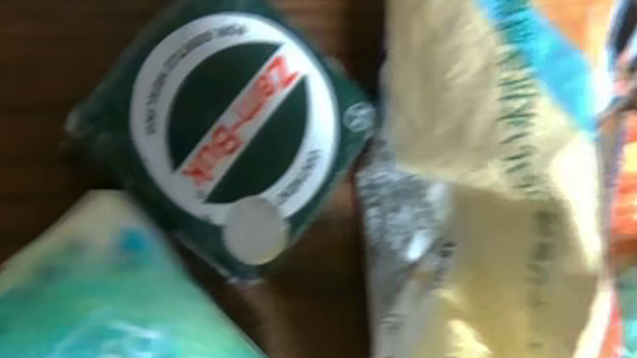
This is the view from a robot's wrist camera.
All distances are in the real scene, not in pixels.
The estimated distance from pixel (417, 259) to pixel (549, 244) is 1.9 inches.
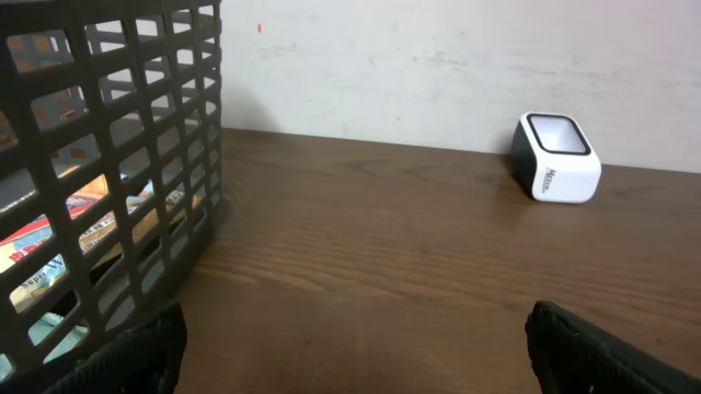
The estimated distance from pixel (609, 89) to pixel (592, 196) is 7.6 inches.
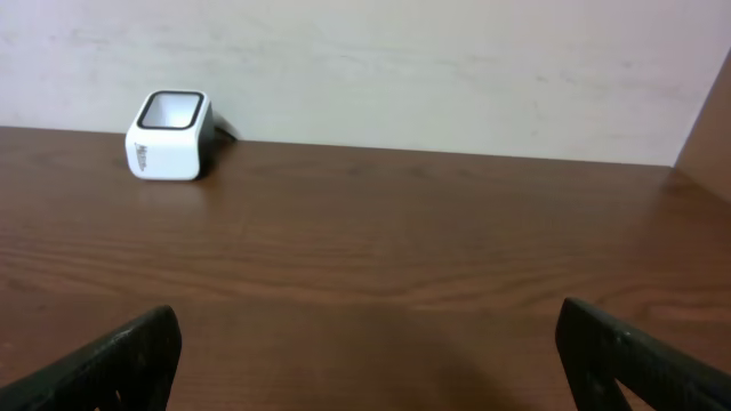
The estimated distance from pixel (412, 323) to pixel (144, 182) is 15.0 inches.
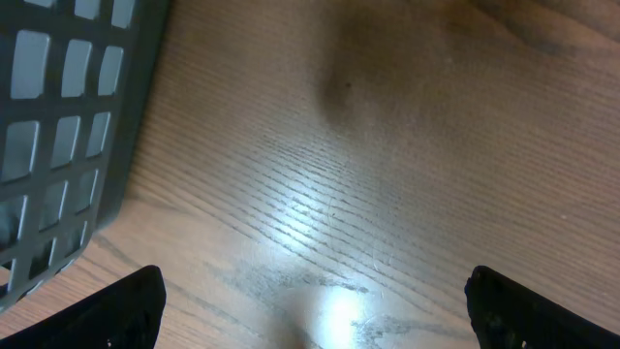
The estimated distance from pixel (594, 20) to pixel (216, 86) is 8.7 inches.
